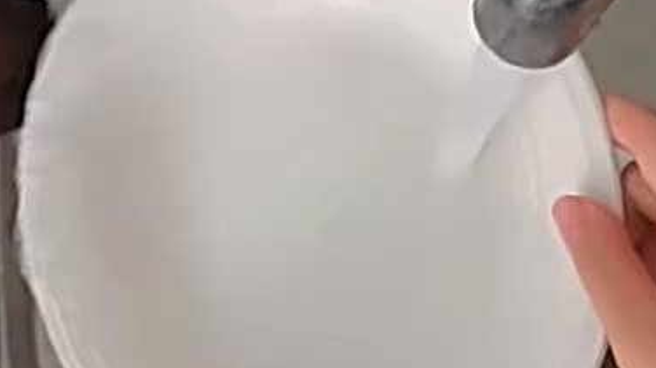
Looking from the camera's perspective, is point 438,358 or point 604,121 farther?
point 438,358

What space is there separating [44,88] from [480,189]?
17.1cm

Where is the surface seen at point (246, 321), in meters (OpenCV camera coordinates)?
(-0.030, 0.052, 0.451)

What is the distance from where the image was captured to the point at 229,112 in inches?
17.54

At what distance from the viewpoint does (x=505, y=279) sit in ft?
1.300

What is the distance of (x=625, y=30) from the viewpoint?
0.607 meters

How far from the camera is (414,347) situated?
1.362 ft

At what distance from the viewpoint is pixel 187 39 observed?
1.455 feet

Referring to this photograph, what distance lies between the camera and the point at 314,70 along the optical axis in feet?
1.416

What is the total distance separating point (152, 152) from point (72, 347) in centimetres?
8.3

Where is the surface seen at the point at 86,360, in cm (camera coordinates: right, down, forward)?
(-9.2, 6.8, 46.8)

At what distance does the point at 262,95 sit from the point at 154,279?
0.084 m

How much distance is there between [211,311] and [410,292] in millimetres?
83

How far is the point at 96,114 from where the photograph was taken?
1.498 ft

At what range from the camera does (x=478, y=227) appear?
1.326 ft

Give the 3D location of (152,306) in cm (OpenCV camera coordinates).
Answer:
(-6.6, 4.7, 46.5)

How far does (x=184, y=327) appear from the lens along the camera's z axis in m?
0.461

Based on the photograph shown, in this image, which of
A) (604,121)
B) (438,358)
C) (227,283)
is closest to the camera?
(604,121)

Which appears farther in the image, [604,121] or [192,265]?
[192,265]

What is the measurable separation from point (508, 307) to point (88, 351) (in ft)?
0.559

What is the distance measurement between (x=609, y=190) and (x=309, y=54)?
0.415 ft

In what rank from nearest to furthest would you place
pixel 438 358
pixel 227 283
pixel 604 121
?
pixel 604 121, pixel 438 358, pixel 227 283
